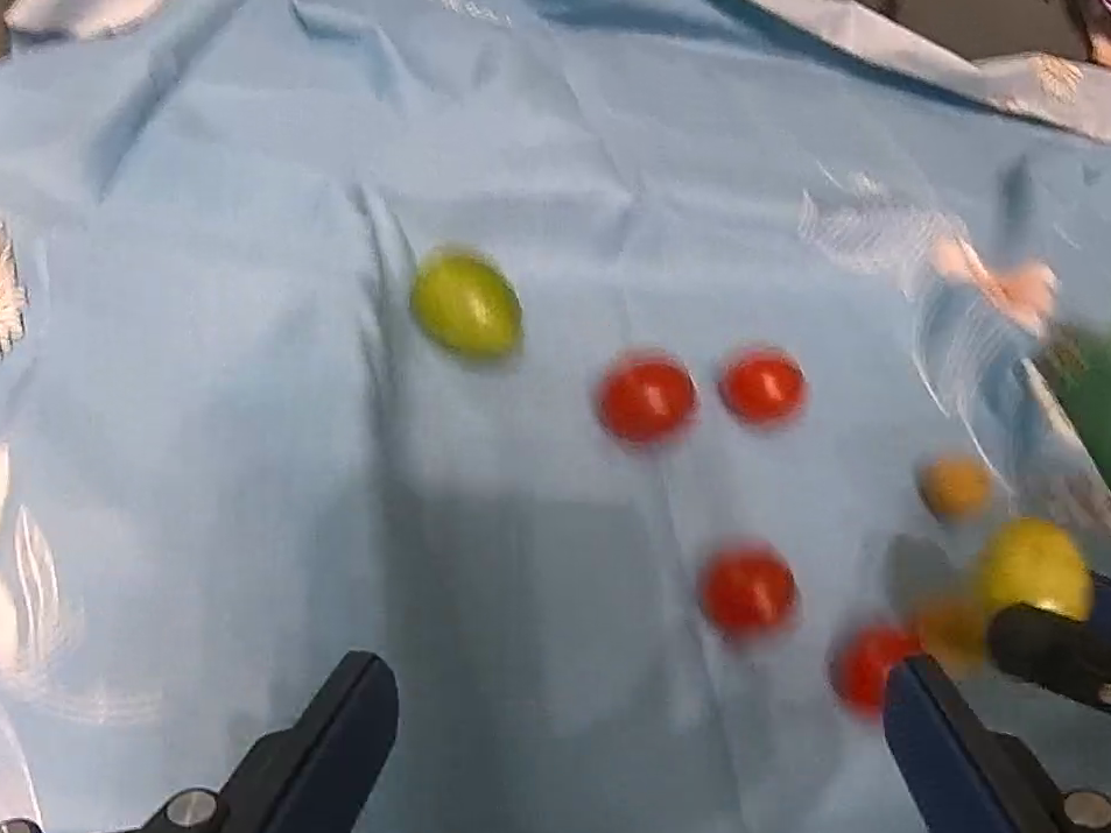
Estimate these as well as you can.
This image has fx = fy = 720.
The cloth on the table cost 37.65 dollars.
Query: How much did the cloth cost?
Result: The cloth cost 37.65 dollars.
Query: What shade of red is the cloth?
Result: It's light blue, not red.
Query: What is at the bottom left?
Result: A dark gripper finger
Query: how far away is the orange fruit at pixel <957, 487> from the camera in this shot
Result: approx. 25.6 cm
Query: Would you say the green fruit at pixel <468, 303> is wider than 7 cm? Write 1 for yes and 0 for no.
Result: 0
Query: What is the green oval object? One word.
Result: Fruit
